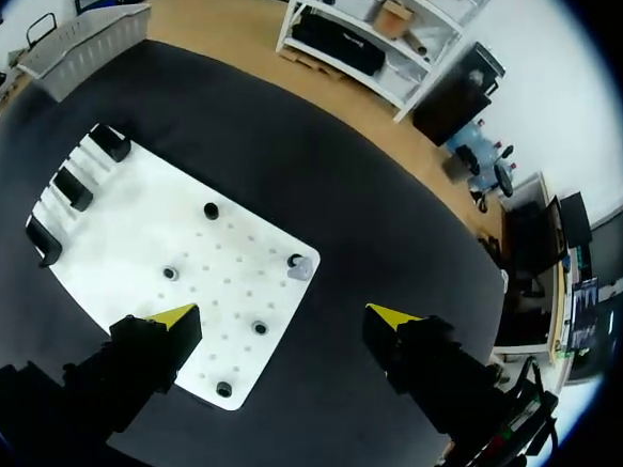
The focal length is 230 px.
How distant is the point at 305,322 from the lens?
7.18 inches

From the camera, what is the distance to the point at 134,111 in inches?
6.96

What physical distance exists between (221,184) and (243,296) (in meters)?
0.10

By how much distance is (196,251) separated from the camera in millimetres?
163

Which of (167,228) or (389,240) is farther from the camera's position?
(389,240)

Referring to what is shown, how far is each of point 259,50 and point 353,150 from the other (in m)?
1.82

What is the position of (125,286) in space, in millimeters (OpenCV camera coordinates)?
(-147, 45, 133)

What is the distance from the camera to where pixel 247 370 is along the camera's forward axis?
150 millimetres

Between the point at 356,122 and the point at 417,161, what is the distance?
53.3 centimetres

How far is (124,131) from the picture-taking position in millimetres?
167

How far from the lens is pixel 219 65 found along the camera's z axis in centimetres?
23.8

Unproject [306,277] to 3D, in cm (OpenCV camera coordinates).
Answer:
(-0.4, 3.0, 15.6)

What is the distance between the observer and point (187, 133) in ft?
0.63

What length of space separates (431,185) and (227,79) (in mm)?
1581

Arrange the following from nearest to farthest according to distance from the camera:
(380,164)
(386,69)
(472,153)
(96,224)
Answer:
(96,224), (380,164), (386,69), (472,153)

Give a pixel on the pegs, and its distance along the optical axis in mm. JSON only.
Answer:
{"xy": [212, 211], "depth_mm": 166}

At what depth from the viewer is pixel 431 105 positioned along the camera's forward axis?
1419 millimetres

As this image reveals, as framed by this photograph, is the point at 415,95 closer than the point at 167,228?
No
